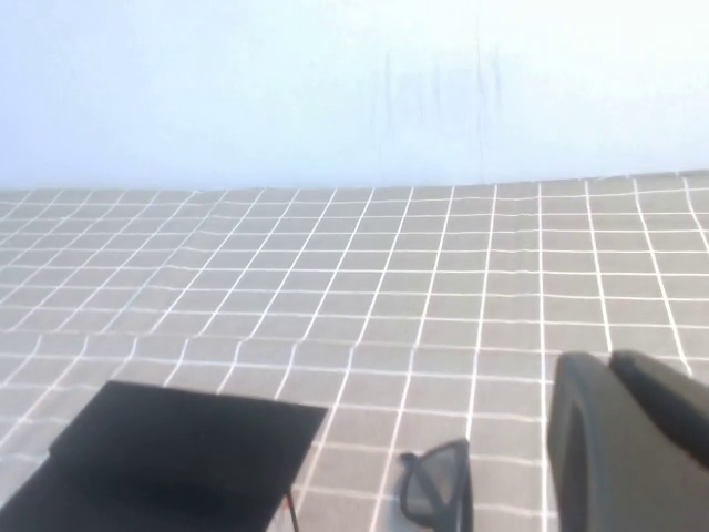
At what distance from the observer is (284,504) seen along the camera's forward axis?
0.395 metres

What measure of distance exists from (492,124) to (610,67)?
0.129 metres

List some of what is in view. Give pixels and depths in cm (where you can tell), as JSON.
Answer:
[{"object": "glasses", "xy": [438, 490]}, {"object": "case", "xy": [178, 444], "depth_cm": 42.5}]

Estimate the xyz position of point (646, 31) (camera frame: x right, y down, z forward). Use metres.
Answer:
(0.293, -0.236, 0.655)

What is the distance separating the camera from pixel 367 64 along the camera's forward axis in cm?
73.2

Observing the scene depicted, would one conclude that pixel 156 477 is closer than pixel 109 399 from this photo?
Yes

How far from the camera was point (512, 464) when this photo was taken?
413mm

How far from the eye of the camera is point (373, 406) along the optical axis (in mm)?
473

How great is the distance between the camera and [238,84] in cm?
77.8

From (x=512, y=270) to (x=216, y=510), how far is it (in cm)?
34.7

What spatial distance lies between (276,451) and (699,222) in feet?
1.563

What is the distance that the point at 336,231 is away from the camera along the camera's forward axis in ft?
2.373

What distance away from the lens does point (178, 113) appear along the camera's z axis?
0.818 meters

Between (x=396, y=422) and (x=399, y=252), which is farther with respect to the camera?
(x=399, y=252)

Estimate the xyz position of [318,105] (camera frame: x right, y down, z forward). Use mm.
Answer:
(-31, -194, 771)

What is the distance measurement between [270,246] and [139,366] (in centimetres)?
21.0

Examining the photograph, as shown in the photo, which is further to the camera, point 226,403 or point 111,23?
point 111,23

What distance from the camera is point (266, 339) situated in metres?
0.561
